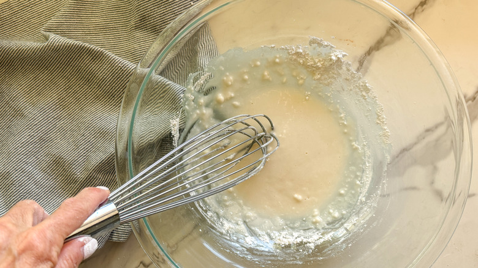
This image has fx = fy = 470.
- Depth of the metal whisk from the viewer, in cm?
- 44.2 centimetres
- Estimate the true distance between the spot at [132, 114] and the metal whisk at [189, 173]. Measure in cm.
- 8.7 centimetres
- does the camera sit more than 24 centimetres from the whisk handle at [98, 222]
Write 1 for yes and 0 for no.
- 1
